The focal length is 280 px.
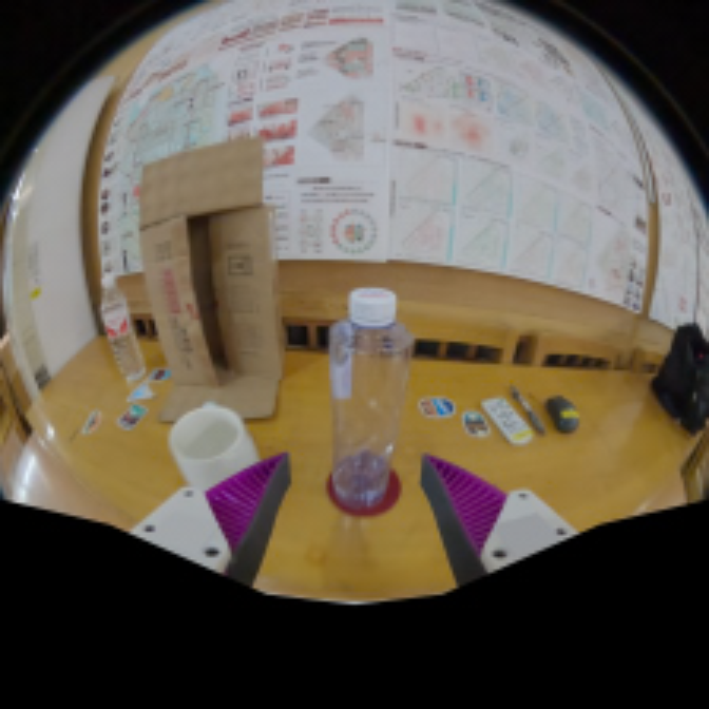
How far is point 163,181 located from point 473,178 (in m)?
0.537

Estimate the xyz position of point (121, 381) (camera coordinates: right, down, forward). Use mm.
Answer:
(-516, 62, 442)

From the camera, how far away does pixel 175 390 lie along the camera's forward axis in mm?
433

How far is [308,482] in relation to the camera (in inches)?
12.27

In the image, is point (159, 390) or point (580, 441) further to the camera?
point (159, 390)

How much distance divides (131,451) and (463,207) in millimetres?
719

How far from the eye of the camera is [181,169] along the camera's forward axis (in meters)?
0.269

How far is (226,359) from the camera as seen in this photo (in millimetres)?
491

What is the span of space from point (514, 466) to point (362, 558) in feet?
0.809

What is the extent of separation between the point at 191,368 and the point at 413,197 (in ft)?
1.663

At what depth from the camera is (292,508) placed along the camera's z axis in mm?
278

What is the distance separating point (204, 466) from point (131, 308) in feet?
2.437

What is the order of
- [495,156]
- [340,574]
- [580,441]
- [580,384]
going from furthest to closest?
1. [580,384]
2. [495,156]
3. [580,441]
4. [340,574]

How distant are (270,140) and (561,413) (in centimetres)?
74.0

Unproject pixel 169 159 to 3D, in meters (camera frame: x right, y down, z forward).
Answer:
(-0.275, -0.287, 0.254)

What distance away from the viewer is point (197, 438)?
0.263 meters

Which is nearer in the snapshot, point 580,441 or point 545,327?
point 580,441

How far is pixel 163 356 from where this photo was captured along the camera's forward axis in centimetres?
54.0

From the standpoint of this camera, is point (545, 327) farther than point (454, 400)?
Yes

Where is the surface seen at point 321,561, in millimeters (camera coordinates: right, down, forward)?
(-34, 213, 221)

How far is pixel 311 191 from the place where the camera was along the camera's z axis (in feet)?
1.482

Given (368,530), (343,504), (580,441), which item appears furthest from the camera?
(580,441)

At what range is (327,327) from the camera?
62.9cm
